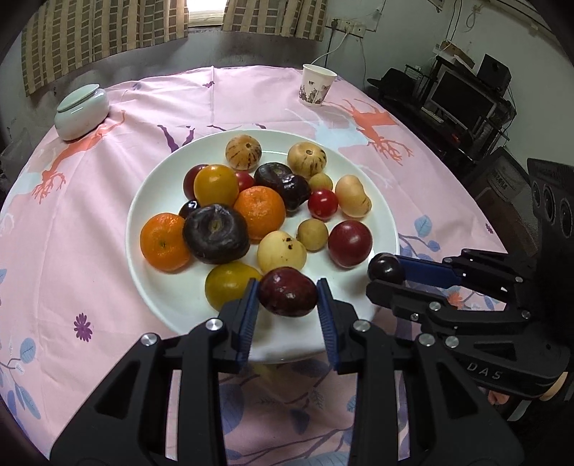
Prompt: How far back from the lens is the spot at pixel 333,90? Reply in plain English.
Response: Seen from the camera, the spot at pixel 333,90 lies at a depth of 0.486 meters.

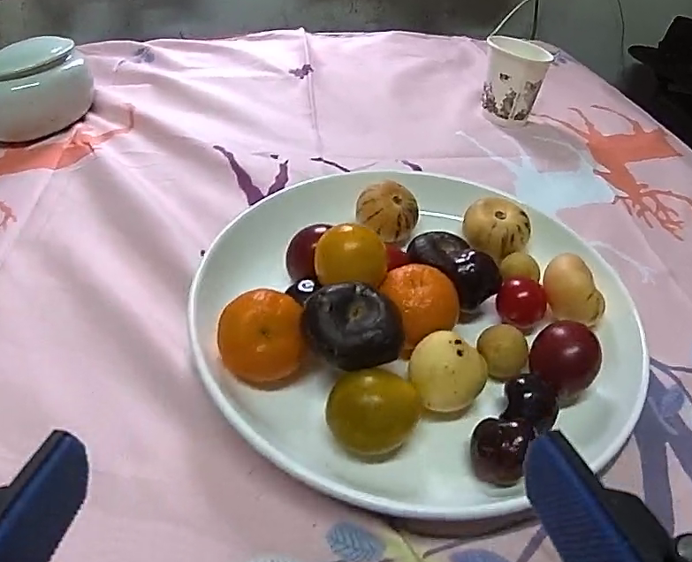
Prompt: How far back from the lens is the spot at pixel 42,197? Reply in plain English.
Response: Seen from the camera, the spot at pixel 42,197 lies at a depth of 0.392 meters.

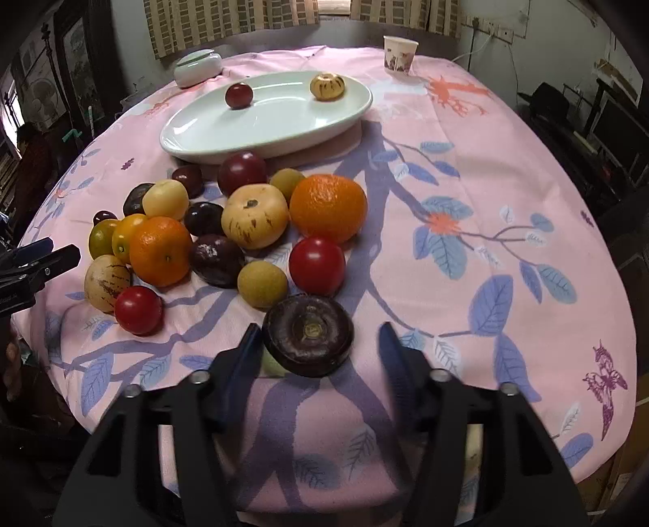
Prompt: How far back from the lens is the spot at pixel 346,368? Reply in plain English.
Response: Seen from the camera, the spot at pixel 346,368 lies at a depth of 0.114 meters.

